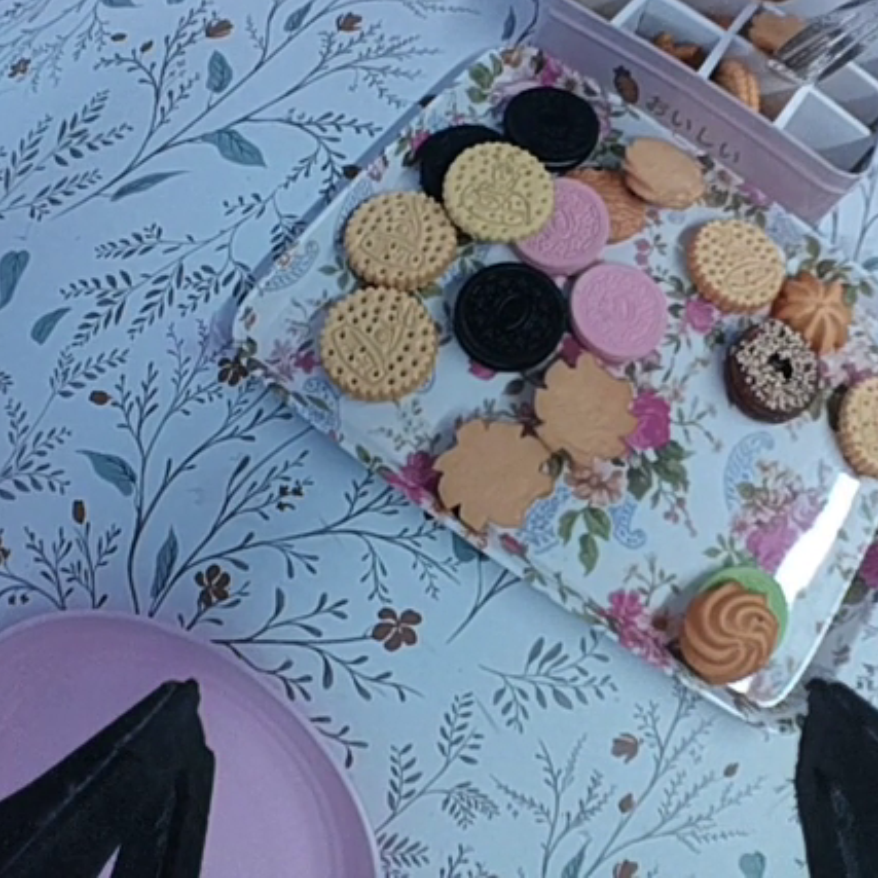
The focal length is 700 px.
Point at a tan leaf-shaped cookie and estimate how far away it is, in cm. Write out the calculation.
Pixel: (580, 406)
Edge pixels: (546, 385), (626, 435)
Size in pixels = sqrt((626 - 546)**2 + (435 - 385)**2) = 94 px
Actual size ~ 3.8 cm
Distance from the camera = focal length * actual size / size in pixels = 700 * 3.8 / 94 = 28.3 cm
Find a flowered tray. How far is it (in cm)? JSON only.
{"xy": [714, 488], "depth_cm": 28.5}
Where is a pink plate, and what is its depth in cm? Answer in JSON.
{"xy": [56, 677], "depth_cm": 22.3}
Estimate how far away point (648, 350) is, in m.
0.292
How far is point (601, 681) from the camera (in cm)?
26.1
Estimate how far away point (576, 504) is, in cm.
27.8
